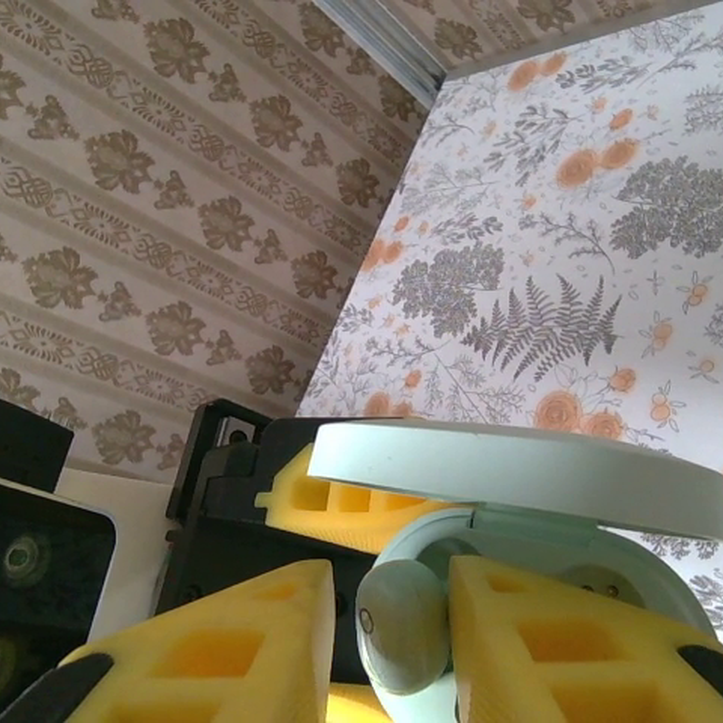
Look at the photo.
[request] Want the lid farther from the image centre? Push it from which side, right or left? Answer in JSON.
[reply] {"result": "left"}
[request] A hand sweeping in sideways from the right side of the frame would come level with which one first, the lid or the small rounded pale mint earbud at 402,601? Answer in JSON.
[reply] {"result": "the lid"}
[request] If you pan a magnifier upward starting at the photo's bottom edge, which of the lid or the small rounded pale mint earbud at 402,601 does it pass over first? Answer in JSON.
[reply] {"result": "the small rounded pale mint earbud"}
